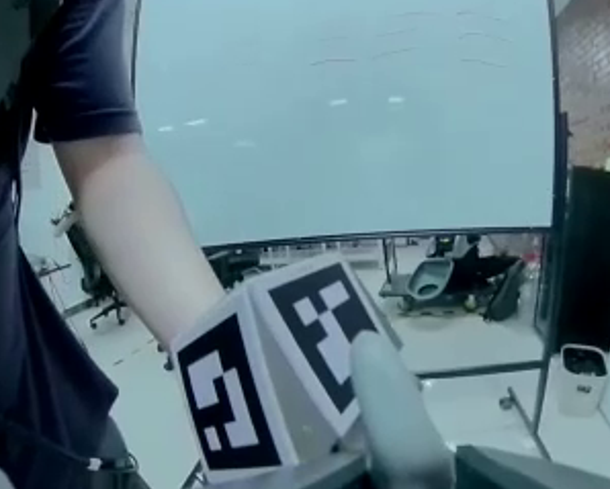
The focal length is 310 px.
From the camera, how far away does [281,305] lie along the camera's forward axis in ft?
0.38

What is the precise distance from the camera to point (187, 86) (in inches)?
33.33

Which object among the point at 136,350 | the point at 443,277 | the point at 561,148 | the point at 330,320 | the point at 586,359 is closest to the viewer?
the point at 330,320

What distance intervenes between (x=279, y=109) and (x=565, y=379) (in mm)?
1318

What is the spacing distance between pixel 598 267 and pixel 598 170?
487mm

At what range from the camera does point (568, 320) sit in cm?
112.6

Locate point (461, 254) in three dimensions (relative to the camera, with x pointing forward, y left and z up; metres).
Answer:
(2.094, -1.146, -0.056)

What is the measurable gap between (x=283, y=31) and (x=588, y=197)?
4.689 ft

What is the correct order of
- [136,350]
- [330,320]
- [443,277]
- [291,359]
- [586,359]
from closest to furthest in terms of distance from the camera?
1. [291,359]
2. [330,320]
3. [586,359]
4. [443,277]
5. [136,350]

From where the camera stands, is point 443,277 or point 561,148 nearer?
point 561,148

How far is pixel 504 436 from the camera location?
814mm

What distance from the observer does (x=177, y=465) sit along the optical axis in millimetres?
1213

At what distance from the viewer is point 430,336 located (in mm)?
1740

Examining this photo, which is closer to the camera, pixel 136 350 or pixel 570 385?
pixel 570 385

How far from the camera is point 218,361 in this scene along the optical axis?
0.382ft

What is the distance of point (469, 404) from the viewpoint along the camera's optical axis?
105.3cm

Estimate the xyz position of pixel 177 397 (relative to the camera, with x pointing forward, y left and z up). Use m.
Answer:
(1.772, 0.809, -0.867)

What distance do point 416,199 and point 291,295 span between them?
66.8 cm

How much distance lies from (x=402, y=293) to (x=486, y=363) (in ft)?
2.98

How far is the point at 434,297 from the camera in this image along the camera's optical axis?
7.042ft

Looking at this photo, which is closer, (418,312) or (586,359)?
(586,359)

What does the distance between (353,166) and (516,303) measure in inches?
63.83

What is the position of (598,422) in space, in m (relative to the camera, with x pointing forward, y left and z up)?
(0.681, -1.061, -0.676)
